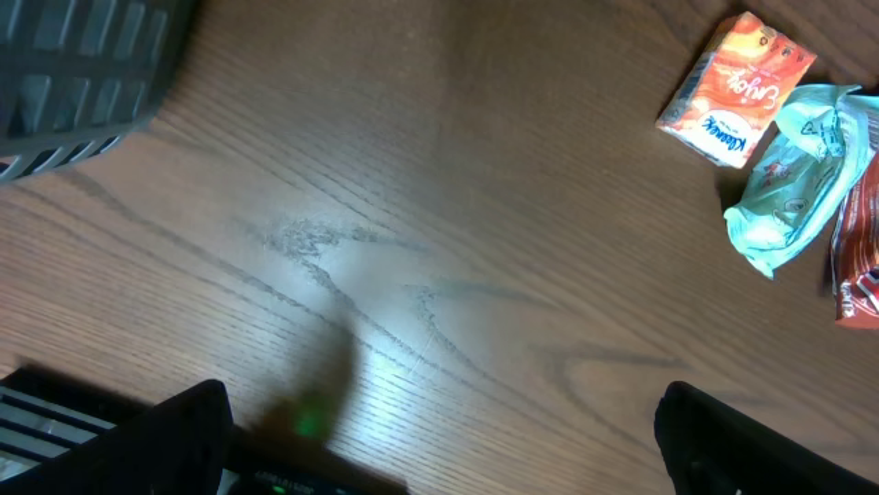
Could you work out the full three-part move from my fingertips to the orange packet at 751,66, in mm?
Travel 177 millimetres right, 54 millimetres up and 202 millimetres forward.

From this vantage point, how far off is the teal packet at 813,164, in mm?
It's 269 millimetres away.

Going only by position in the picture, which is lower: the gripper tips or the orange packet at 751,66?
The gripper tips are lower in the picture.

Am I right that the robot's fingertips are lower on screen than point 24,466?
No.

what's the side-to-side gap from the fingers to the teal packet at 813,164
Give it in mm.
Something like 226 millimetres right.

